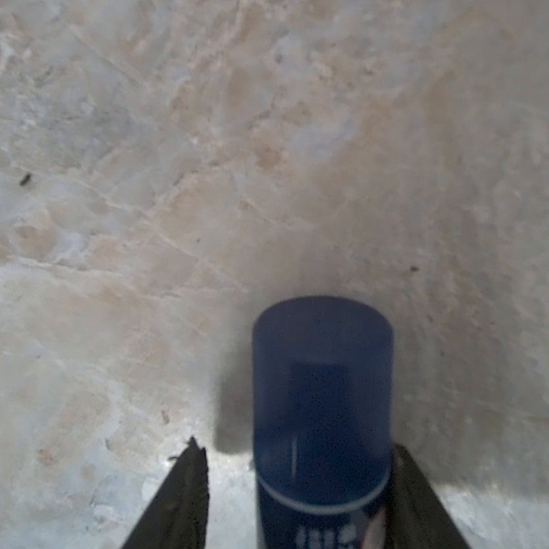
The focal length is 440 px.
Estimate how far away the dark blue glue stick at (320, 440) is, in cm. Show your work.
Physical span ~ 2.4 cm
Edge pixels: (254, 440), (390, 440)
Span in the image = 390 - 254 = 136 px
Distance = focal length * physical span / span in the image = 440 * 2.4 / 136 = 7.8 cm
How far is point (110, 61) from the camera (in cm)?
9.2
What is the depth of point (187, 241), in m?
0.096
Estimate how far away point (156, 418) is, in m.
0.107
